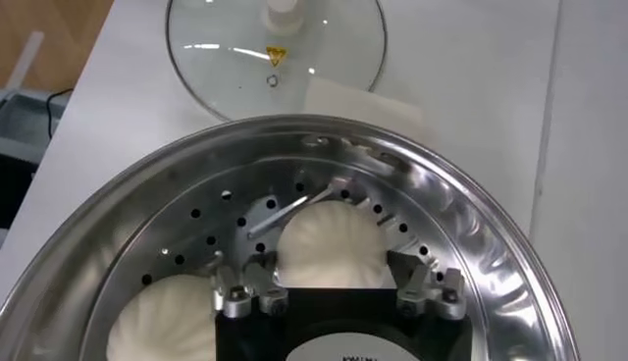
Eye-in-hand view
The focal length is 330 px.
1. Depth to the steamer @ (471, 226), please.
About 20.4 centimetres
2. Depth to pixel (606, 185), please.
About 44.7 centimetres
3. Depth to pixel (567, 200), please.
About 43.6 centimetres
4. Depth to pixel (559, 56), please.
About 47.6 centimetres
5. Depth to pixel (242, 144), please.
About 19.7 centimetres
